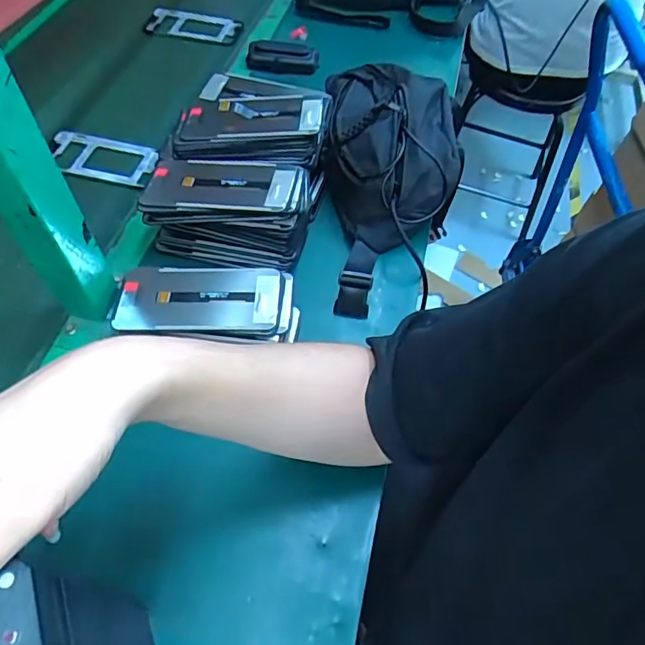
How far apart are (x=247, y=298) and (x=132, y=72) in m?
0.731

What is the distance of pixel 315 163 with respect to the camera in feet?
1.955

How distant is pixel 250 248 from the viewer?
1.845 feet

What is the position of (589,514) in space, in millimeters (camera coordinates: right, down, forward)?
(127, 91, 243)

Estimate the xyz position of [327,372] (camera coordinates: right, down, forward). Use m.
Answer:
(0.003, 0.034, 0.355)

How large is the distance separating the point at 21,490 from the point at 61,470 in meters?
0.016

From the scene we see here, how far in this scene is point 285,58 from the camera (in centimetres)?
78.7

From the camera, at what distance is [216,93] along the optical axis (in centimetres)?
68.0

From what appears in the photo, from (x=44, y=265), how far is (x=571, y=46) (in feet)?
4.170

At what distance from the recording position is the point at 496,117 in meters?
1.781

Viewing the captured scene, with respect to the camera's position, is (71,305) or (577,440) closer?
(577,440)

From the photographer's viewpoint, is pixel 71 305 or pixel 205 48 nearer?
pixel 71 305

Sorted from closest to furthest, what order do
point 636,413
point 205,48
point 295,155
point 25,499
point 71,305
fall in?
point 25,499 < point 636,413 < point 71,305 < point 295,155 < point 205,48

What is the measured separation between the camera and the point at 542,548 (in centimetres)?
27.2

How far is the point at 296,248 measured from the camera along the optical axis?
550mm

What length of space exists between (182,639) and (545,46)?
57.03 inches

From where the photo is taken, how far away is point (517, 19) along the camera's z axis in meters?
1.251

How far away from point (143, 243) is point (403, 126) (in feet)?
1.059

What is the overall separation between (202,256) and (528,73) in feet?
3.659

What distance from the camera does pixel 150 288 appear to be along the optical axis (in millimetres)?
508

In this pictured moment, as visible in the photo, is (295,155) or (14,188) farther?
(295,155)

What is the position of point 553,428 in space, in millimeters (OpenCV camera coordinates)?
(121, 56, 268)

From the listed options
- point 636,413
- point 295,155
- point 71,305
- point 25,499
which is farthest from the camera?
point 295,155
